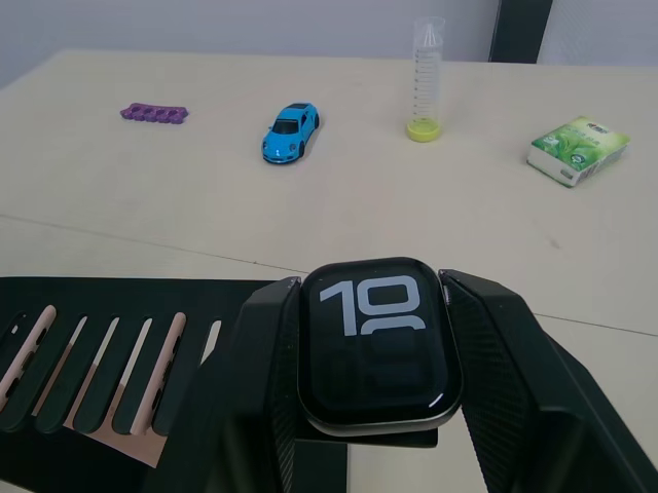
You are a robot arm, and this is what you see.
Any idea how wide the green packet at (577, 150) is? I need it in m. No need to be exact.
approximately 0.08 m

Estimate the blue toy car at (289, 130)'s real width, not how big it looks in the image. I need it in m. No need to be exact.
approximately 0.04 m

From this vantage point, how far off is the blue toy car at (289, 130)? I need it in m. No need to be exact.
approximately 0.44 m

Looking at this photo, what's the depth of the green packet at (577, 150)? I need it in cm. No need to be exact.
approximately 37 cm

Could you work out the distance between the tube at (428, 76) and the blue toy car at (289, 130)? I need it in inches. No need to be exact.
approximately 6 in

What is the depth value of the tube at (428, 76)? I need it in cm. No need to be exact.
approximately 40 cm

